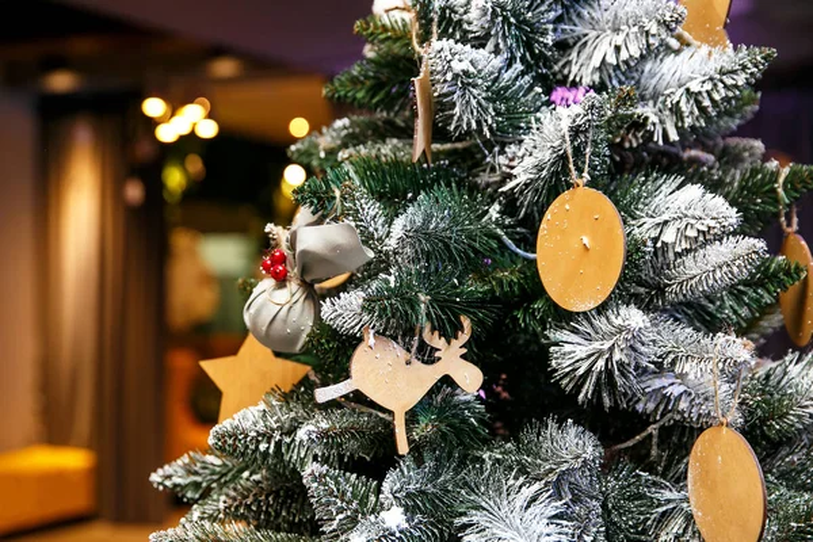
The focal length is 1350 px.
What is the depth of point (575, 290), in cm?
100.2
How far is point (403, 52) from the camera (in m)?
1.172
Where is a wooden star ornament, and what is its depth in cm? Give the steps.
Location: (251, 376)
Endpoints: (216, 384), (308, 366)
Apparent span = sqrt((308 - 216)**2 + (384 - 366)**2) = 94 px
Physical span ~ 8.3 cm
Distance from the camera = focal length * physical span / apparent span = 1350 * 8.3 / 94 = 119.2 cm
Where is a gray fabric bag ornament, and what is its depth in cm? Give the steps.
Location: (298, 292)
Endpoints: (260, 342), (343, 222)
Apparent span = sqrt((343 - 260)**2 + (342 - 222)**2) = 146 px
Physical span ~ 11.8 cm
Distance from the camera = focal length * physical span / apparent span = 1350 * 11.8 / 146 = 109.1 cm
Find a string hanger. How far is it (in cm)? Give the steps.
Location: (717, 388)
Endpoints: (717, 339), (726, 426)
Apparent span = sqrt((726 - 717)**2 + (426 - 339)**2) = 87 px
Physical span ~ 6.4 cm
Distance from the camera = focal length * physical span / apparent span = 1350 * 6.4 / 87 = 99.3 cm
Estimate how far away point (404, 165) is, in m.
1.120
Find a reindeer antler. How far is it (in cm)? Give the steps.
Location: (442, 342)
Endpoints: (426, 342), (470, 331)
Apparent span = sqrt((470 - 426)**2 + (342 - 331)**2) = 45 px
Physical span ~ 3.5 cm
Distance from the camera = focal length * physical span / apparent span = 1350 * 3.5 / 45 = 105.0 cm
